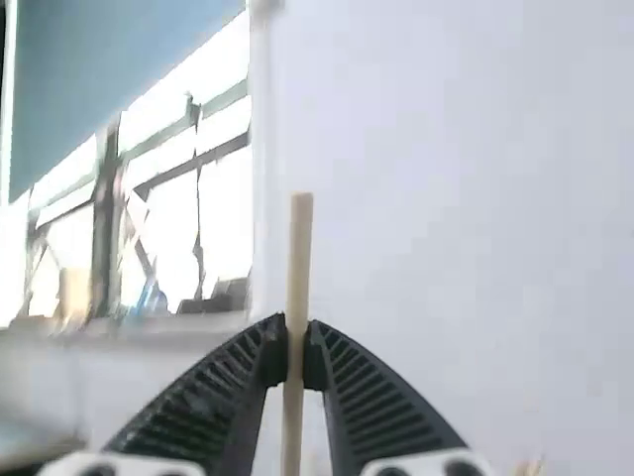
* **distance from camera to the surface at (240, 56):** 92.4 centimeters
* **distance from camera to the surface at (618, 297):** 42.5 centimeters
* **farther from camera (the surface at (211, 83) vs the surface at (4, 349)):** the surface at (4, 349)
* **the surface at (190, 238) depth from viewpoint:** 103.8 centimeters
